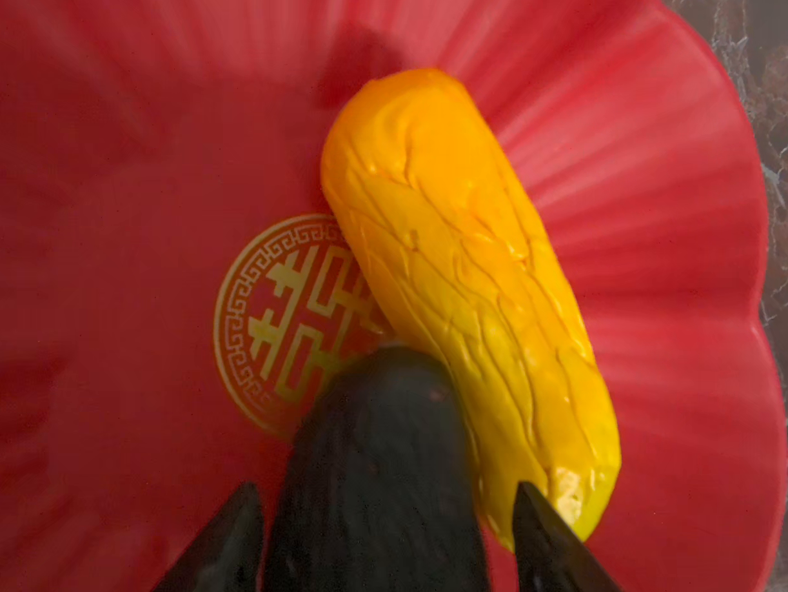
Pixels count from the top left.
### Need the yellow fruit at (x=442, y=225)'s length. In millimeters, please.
approximately 113 mm

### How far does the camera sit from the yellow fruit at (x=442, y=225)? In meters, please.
approximately 0.096 m

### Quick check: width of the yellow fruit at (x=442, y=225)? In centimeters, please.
approximately 4.0 cm

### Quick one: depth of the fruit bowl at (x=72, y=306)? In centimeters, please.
approximately 10.0 cm

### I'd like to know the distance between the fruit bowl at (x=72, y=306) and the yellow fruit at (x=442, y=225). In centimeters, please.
approximately 8.6 cm

